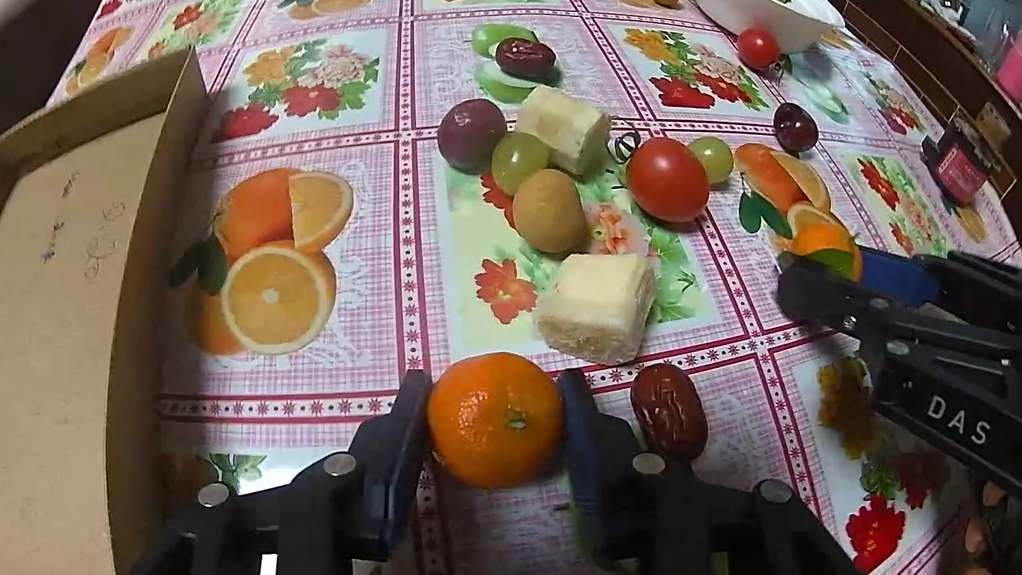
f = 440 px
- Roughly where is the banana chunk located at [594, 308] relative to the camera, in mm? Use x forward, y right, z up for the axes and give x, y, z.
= 117, 28, -11
